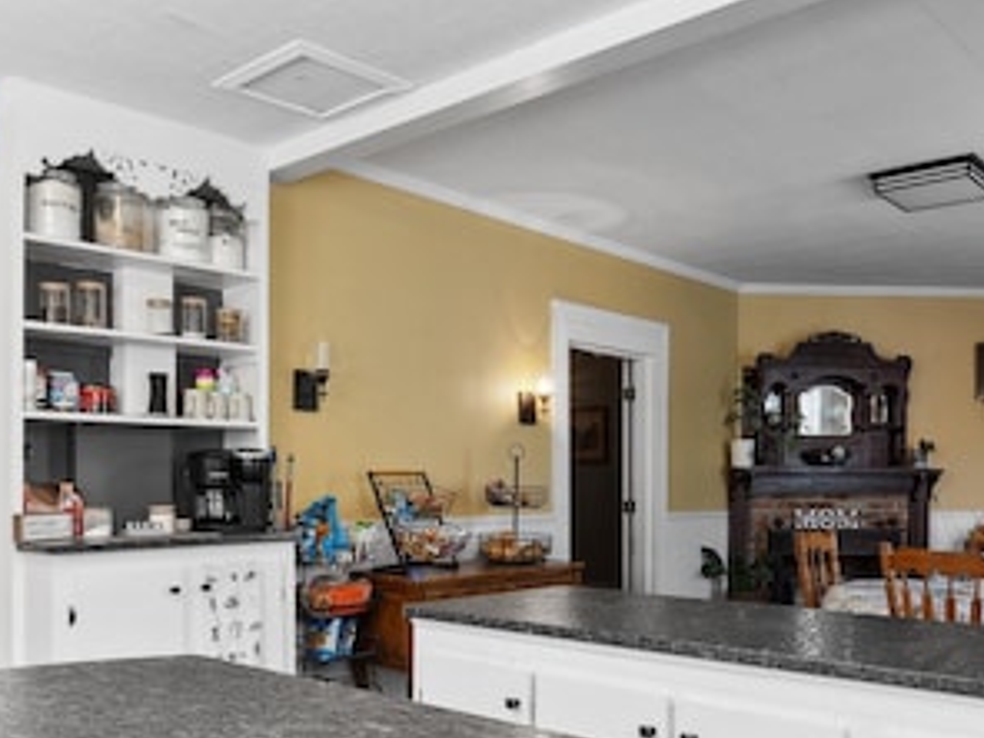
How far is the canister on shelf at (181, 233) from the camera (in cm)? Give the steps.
Edges: (185, 195), (185, 262)
Physical span ≈ 25.9 cm
Span in pixels = 262 - 195 = 67 px
Focal length ≈ 1070 px
Distance = focal length * physical span / span in pixels = 1070 * 25.9 / 67 = 413.6 cm
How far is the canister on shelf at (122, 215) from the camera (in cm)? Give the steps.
Edges: (119, 181), (119, 248)
Physical span ≈ 25.0 cm
Span in pixels = 248 - 181 = 67 px
Distance = focal length * physical span / span in pixels = 1070 * 25.0 / 67 = 399.3 cm
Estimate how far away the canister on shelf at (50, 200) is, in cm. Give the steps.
Edges: (54, 167), (54, 240)
Physical span ≈ 25.8 cm
Span in pixels = 240 - 167 = 73 px
Distance = focal length * physical span / span in pixels = 1070 * 25.8 / 73 = 378.2 cm
